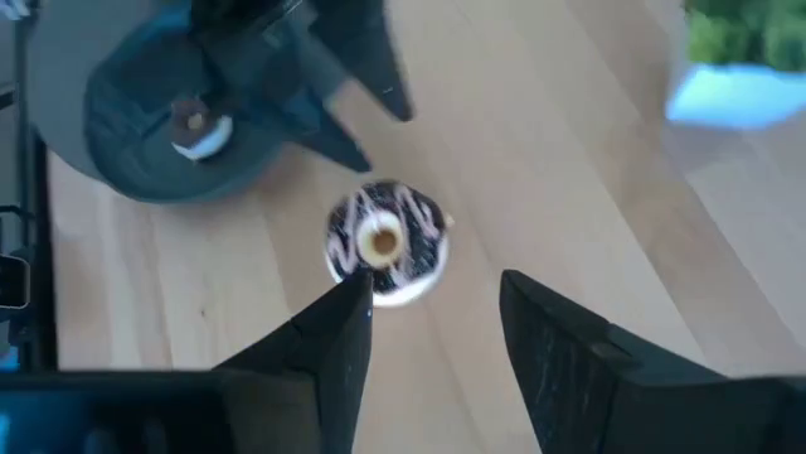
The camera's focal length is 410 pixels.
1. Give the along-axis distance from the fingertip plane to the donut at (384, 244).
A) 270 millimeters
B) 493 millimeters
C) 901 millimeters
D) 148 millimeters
D
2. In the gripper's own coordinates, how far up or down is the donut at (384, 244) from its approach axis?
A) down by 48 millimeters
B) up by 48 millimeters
A
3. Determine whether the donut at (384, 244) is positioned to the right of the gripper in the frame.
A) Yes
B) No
B
